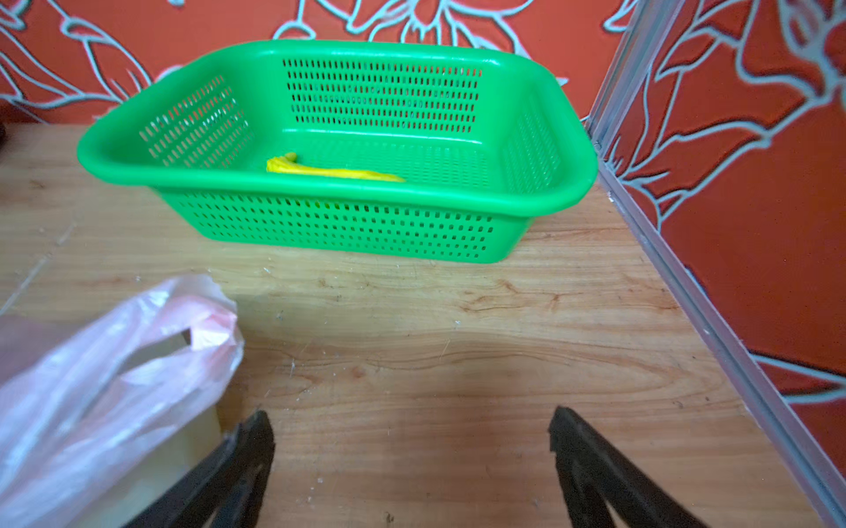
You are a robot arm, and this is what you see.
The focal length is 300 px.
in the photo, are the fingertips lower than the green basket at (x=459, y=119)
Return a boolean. True
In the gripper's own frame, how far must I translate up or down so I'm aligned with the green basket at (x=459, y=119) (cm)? Up by 6.7 centimeters
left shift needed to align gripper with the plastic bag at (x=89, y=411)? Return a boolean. True
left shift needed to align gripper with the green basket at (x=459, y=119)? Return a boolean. False
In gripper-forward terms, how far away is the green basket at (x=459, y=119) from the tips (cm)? 35.5 centimeters
